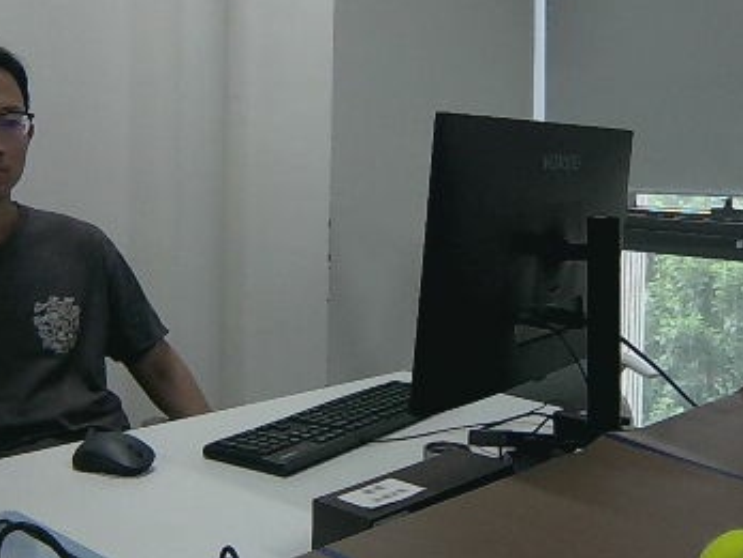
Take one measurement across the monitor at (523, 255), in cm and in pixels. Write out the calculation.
Physical span ≈ 31.7 cm
Endpoints: (515, 388), (533, 121)
Apparent span = √((533 − 515)² + (388 − 121)²) = 268 px
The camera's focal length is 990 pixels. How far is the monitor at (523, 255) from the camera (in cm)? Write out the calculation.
Depth = focal length × physical span ÷ apparent span = 990 × 31.7 ÷ 268 = 117.1 cm
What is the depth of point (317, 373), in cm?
241.5
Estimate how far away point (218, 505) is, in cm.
111.7
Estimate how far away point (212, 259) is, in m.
2.565
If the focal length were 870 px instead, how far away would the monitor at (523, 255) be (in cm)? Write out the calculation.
Depth = focal length × physical span ÷ apparent span = 870 × 31.7 ÷ 268 = 102.9 cm
